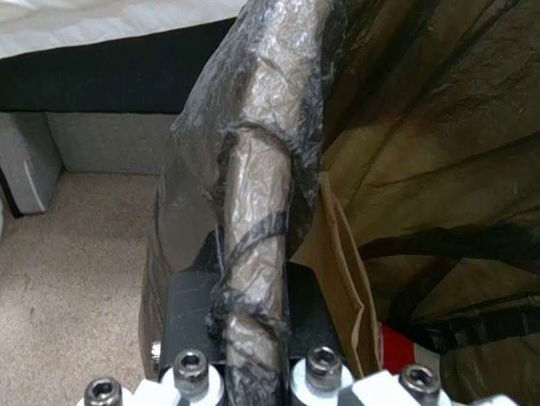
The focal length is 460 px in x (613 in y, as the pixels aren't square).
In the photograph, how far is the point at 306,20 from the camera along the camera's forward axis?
12.2 centimetres

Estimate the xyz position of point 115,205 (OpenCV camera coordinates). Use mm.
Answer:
(-274, 3, 783)

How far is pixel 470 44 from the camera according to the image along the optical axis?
0.22 m

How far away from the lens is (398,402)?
0.09 metres

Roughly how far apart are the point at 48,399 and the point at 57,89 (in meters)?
0.31

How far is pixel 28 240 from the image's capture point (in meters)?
0.74

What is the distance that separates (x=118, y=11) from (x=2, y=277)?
417 millimetres

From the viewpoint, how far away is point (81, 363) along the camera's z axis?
60.4 cm

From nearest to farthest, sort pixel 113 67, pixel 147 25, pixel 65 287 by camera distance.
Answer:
pixel 147 25, pixel 113 67, pixel 65 287

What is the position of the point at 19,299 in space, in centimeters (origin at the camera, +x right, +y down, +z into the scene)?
(-39.1, 11.3, 66.5)

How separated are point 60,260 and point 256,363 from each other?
0.70 metres

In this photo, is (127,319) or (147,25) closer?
(147,25)

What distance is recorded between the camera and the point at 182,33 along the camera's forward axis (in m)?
0.54

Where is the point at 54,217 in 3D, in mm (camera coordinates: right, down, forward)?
(-381, 19, 766)

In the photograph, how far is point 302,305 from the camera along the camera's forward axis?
0.391ft

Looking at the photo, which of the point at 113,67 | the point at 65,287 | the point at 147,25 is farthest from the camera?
the point at 65,287

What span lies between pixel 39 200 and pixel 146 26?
39.0cm

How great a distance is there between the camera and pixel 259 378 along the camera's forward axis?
101 millimetres

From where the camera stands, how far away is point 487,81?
0.23m

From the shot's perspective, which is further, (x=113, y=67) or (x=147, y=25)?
(x=113, y=67)

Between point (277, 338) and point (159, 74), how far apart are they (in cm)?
51.0

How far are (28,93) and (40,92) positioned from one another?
1.9cm
